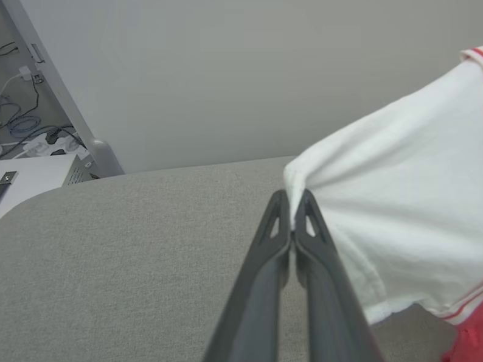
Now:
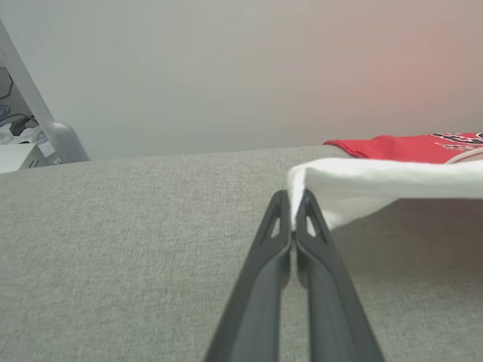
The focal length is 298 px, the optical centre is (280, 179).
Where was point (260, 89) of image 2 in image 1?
[248, 110]
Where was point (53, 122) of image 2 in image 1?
[93, 139]
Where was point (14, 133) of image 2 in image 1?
[49, 142]
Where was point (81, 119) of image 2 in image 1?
[115, 136]
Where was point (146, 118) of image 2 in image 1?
[164, 134]
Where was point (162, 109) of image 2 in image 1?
[175, 127]
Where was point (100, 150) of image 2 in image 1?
[129, 158]
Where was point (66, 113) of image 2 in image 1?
[104, 133]
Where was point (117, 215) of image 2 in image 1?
[161, 208]
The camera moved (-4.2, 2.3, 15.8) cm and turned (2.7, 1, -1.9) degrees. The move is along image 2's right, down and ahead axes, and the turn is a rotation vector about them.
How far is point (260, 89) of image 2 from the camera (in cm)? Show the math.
Same point in image 1: (248, 110)
Lens distortion: small
With the camera's turn undone = (248, 110) rotated by (-2.7, -1, 1.9) degrees = (245, 123)
Parallax in y = 123 − 89 = 34 px
Pixels from centre = 123 − 179 = -56 px
Depth = (focal length × move down − pixels from centre × move ahead) ÷ parallax = (298 × 2.3 − (-56) × 15.8) ÷ 34 = (685.4 − (-884.8)) ÷ 34 = 1570.2 ÷ 34 = 46.2 cm
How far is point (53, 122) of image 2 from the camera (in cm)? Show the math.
Same point in image 1: (93, 139)
Lens distortion: too large to triangulate
Depth by eye ≈ 47.3 cm
